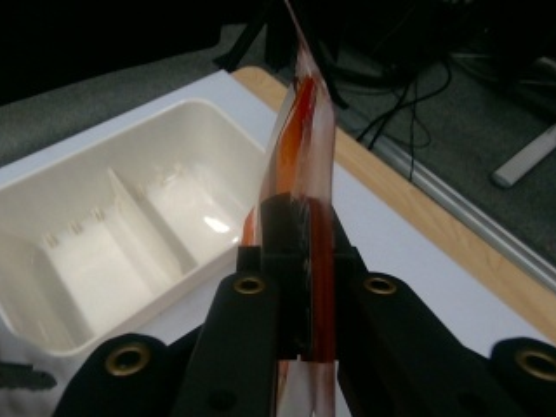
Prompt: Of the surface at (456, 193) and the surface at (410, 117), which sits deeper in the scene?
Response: surface at (410, 117)

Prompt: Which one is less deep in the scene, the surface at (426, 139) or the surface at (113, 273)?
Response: surface at (113, 273)

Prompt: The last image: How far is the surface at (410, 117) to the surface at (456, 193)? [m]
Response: 0.39

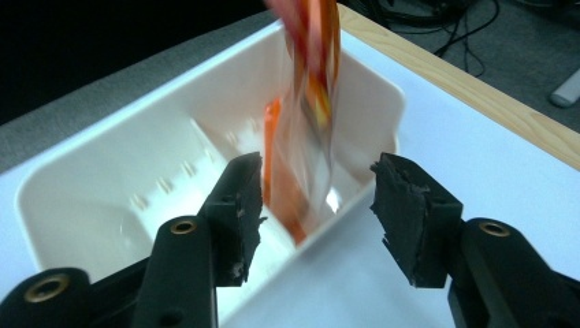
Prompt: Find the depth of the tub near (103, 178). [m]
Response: 0.22

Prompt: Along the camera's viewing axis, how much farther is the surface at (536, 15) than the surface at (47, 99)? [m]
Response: 0.32

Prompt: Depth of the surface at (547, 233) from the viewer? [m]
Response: 0.24

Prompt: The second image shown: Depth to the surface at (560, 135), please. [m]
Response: 0.31

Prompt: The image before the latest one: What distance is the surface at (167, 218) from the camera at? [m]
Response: 0.39

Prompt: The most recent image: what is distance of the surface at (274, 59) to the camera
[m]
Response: 0.26

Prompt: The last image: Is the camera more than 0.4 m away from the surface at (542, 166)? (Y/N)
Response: N

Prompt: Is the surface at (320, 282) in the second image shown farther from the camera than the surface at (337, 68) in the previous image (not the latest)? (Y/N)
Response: N

